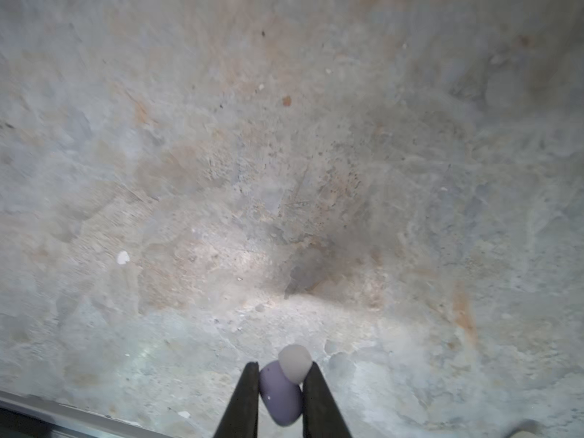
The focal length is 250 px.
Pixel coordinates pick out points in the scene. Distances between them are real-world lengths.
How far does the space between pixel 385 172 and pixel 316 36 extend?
58 millimetres

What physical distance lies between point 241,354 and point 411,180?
0.413 feet

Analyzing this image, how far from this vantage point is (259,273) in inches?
4.98

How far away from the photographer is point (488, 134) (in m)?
0.103

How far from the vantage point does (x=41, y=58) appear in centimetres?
11.2

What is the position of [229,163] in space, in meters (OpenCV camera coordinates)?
(-0.030, -0.024, 0.115)

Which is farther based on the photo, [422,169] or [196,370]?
[196,370]

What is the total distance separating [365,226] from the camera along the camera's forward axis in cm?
11.6

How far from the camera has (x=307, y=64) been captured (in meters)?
0.103

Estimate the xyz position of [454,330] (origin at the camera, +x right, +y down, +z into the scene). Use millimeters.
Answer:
(80, 52, 124)

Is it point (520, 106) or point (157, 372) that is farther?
point (157, 372)

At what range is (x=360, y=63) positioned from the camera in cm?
10.2

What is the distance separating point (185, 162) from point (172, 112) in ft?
0.069

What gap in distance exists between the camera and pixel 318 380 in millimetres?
80

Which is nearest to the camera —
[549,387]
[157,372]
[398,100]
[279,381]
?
[279,381]

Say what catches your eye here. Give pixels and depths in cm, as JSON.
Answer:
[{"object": "loose lilac bud", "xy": [278, 394], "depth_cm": 8.0}]

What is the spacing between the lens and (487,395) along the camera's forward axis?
0.130 metres

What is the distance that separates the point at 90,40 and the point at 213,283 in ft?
0.388
